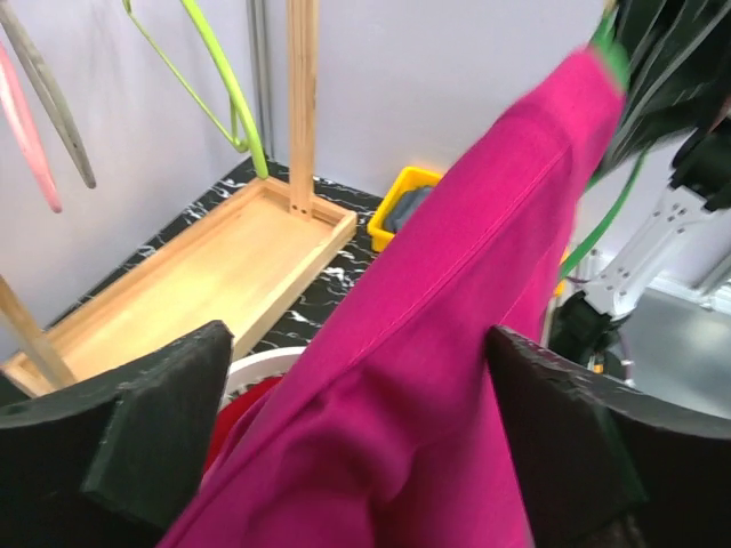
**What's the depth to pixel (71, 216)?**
About 67.7 centimeters from the camera.

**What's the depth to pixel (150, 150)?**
About 77.9 centimeters from the camera.

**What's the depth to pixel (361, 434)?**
About 11.4 centimeters from the camera.

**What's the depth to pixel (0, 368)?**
About 64.7 centimeters from the camera.

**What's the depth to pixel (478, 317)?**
About 12.9 centimeters from the camera.

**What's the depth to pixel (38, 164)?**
About 28.4 centimeters from the camera.

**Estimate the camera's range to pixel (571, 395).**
That's 9.0 centimeters.

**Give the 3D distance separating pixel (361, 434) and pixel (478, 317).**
Best guess: 4.7 centimeters.

